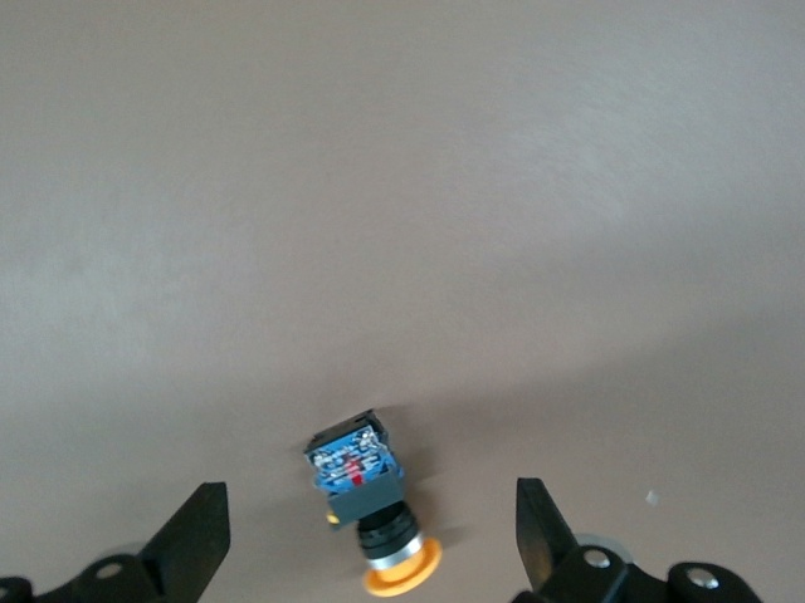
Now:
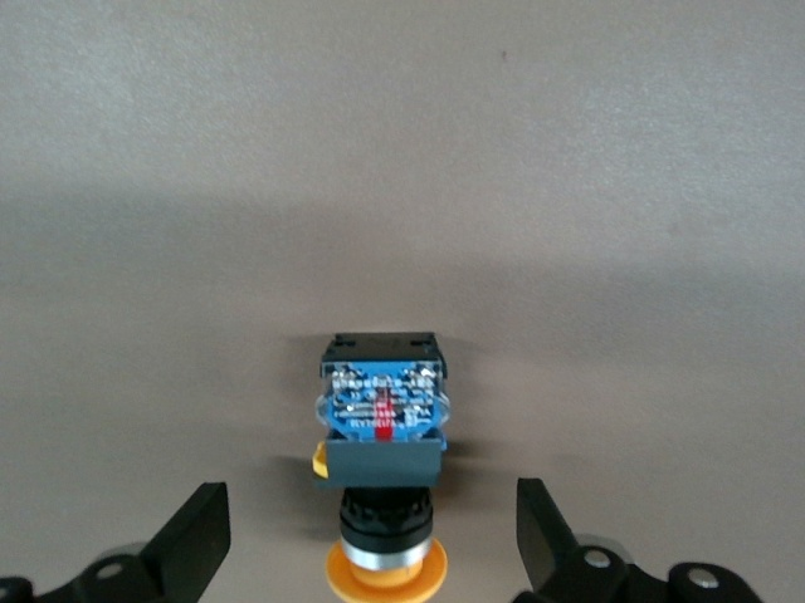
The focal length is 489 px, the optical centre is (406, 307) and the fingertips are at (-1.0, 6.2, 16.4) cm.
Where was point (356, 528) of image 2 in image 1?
[369, 546]
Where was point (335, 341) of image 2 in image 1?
[313, 439]
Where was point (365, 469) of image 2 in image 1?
[358, 507]
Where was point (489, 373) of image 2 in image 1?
[417, 418]
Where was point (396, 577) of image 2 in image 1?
[407, 567]
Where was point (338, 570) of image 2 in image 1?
[372, 580]
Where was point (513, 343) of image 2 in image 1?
[423, 393]
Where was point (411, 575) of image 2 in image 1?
[418, 563]
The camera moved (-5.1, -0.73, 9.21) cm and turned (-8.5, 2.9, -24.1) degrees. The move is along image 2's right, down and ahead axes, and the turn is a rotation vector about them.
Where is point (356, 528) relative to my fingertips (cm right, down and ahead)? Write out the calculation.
Same point in image 1: (369, 546)
Lens distortion: small
Corrected for the turn = (369, 546) rotated by (8.5, -2.9, 24.1) degrees = (272, 427)
Shift in y = 427 - 528 = -101 px
Pixels from centre = 427 - 307 = 120 px
Depth = (focal length * move down - pixels from centre * move ahead) / shift = (489 * (-0.73) - 120 * 9.21) / (-101) = (-356.97 - 1105.2) / (-101) = -1462.17 / (-101) = 14.5 cm
Right of the camera = (x - centre x) * depth / focal length = (356 - 406) * 14.5 / 489 = -1.5 cm
Down from the camera = (y - centre y) * depth / focal length = (528 - 307) * 14.5 / 489 = 6.6 cm
From the fingertips = (right, down, depth) - fingertips = (-1.5, 6.6, 14.5) - (-1.0, 6.2, 16.4) = (-0.5, 0.4, -1.9) cm
Would the fingertips close on that exact spot? yes
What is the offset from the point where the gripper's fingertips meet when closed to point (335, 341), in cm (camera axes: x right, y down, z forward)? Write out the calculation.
Same point in image 1: (313, 439)
Lens distortion: small
Corrected for the turn = (313, 439) rotated by (8.5, -2.9, 24.1) degrees = (259, 313)
Shift in x = 259 - 335 = -76 px
Pixels from centre = 259 - 406 = -147 px
Depth = (focal length * move right - pixels from centre * move ahead) / shift = (489 * (-5.1) - (-147) * 9.21) / (-76) = (-2493.9 - (-1353.87)) / (-76) = -1140.03 / (-76) = 15.0 cm
Right of the camera = (x - centre x) * depth / focal length = (335 - 406) * 15.0 / 489 = -2.2 cm
Down from the camera = (y - centre y) * depth / focal length = (341 - 307) * 15.0 / 489 = 1.0 cm
From the fingertips = (right, down, depth) - fingertips = (-2.2, 1.0, 15.0) - (-1.0, 6.2, 16.4) = (-1.2, -5.2, -1.4) cm
Would the fingertips close on that exact spot? no
